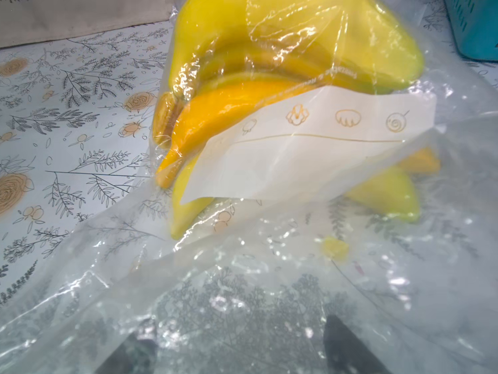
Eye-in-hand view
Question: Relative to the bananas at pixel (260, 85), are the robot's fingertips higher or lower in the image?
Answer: lower

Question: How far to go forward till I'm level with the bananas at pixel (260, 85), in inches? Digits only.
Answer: 4.4

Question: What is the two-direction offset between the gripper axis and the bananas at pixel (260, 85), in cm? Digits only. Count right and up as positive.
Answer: (1.5, 8.5)

